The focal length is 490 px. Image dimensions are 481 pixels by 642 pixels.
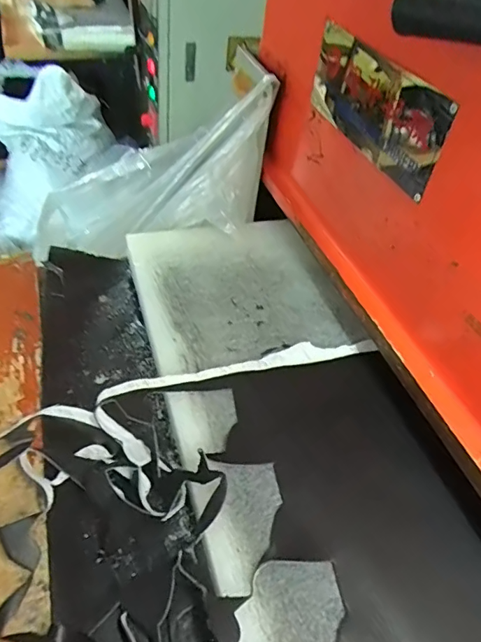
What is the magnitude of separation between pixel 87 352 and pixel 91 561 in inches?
9.92

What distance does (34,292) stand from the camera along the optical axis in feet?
2.127

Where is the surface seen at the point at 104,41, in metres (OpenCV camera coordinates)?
(-0.309, -0.634, 1.104)

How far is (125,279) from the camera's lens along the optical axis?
0.729m

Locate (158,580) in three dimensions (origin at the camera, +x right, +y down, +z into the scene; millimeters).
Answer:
(-75, 238, 446)

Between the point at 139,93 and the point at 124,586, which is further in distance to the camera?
the point at 139,93

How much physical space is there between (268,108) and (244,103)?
0.039m

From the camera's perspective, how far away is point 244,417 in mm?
545

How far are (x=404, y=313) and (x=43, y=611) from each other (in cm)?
45.3

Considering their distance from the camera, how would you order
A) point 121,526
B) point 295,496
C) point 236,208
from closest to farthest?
point 121,526, point 295,496, point 236,208

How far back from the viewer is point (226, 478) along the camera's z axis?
0.474 meters

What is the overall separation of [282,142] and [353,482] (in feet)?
1.776

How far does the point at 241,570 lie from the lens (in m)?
0.429

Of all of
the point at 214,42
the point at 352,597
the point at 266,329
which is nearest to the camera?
the point at 352,597

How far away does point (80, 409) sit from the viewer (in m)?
0.534

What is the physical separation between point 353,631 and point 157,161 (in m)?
0.819

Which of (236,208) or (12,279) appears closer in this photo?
(12,279)

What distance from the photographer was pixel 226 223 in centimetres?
74.4

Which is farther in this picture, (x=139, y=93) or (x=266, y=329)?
(x=139, y=93)

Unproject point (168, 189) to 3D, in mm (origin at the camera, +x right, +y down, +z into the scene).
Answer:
(-121, -222, 819)

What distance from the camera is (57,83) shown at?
119.2 centimetres

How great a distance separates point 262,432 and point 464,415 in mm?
208

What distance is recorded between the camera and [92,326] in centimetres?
64.5
